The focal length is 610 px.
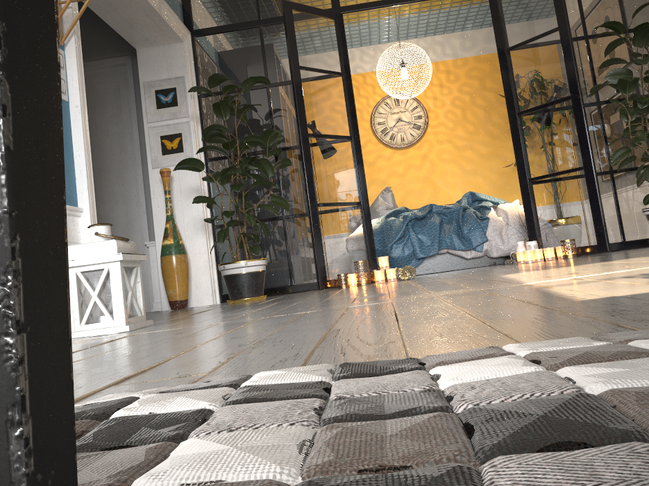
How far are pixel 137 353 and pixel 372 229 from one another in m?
3.73

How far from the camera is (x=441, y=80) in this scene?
7732 millimetres

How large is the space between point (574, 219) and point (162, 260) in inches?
126

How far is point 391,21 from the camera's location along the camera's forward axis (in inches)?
280

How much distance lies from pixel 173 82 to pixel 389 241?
2.31 m

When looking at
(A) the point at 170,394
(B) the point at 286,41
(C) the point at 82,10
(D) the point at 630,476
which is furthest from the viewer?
(B) the point at 286,41

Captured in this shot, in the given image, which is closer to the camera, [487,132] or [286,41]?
[286,41]

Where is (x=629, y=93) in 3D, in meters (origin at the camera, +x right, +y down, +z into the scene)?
(2.17, -1.06, 4.27)

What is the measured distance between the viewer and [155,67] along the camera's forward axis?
5.15m

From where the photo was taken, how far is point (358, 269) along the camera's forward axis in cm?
494

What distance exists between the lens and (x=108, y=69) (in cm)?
557

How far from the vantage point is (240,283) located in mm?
4385

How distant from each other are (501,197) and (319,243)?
3.72 m

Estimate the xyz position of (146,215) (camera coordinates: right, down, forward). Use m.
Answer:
(-1.55, -0.24, 5.37)

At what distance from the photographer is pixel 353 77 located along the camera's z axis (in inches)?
309

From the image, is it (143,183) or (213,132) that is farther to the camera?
(143,183)

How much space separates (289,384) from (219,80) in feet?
14.9

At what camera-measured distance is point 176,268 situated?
15.6 ft

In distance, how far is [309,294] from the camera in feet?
13.7

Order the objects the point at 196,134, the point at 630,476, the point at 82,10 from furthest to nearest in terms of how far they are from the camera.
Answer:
the point at 196,134, the point at 82,10, the point at 630,476

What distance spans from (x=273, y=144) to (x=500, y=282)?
279 centimetres

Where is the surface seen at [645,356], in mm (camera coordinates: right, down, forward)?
(277, 98, 532)

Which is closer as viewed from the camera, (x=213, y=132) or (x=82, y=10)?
(x=82, y=10)
